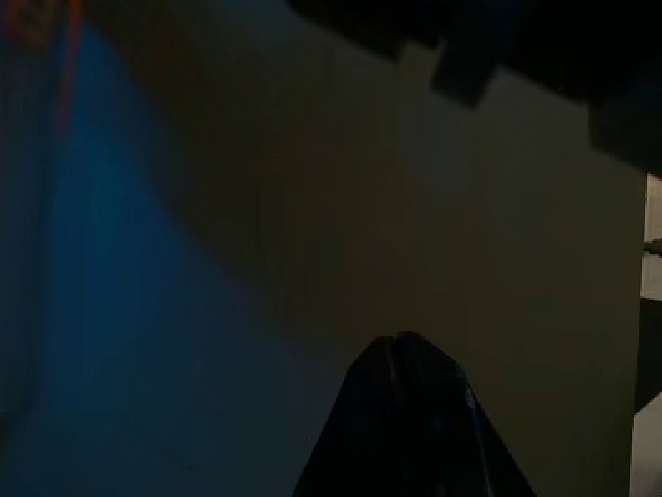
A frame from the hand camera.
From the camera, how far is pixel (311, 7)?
Approx. 11.3 cm.
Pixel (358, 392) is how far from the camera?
Approx. 9.5 cm.
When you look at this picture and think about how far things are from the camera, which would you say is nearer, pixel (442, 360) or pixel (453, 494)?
Pixel (453, 494).
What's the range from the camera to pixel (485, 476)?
Approx. 7.5 cm.
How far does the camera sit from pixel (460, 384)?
Approx. 9.0 cm.
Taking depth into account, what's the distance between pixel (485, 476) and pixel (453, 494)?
Approx. 0.5 cm.
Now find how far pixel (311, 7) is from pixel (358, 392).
Approx. 6.4 cm.
